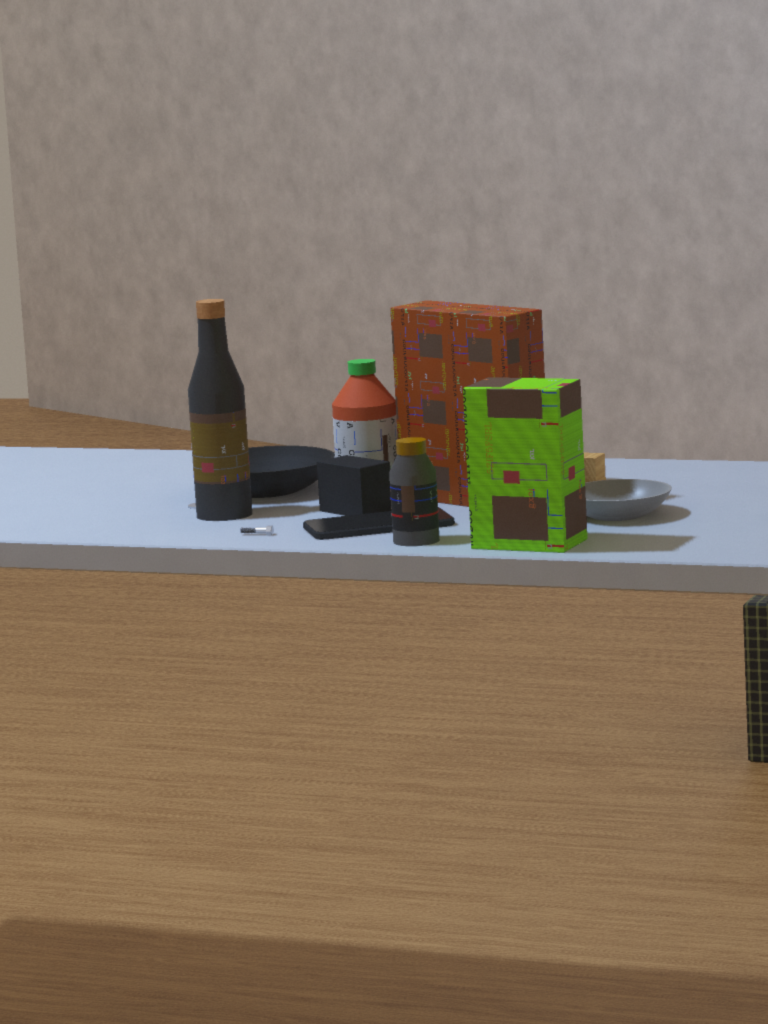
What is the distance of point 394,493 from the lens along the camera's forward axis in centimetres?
323.6

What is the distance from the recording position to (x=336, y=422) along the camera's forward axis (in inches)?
136.86

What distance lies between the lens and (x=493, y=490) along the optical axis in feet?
10.447

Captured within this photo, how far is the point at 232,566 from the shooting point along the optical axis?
129.22 inches

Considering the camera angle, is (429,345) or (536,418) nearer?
(536,418)

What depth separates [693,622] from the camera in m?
5.805

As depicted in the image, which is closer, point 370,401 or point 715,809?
point 370,401

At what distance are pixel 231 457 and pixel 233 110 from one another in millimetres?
4413

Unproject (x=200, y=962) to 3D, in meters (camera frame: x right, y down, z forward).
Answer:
(-0.237, 0.581, 4.159)

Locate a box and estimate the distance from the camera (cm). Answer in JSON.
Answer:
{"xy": [525, 464], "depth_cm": 316.4}

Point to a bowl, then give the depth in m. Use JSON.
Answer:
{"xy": [624, 498], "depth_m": 3.362}

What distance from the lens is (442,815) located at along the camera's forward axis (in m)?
4.732

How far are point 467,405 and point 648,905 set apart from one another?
4.254ft

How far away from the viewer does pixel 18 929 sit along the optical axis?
433.0 centimetres

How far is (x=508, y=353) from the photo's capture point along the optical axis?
333.5 cm

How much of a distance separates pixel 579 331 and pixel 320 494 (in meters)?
3.591

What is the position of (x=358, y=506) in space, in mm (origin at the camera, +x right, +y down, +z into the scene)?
(-27, -6, 3386)

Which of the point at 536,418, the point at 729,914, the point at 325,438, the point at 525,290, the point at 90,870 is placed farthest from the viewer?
the point at 325,438

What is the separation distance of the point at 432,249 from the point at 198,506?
3.904m
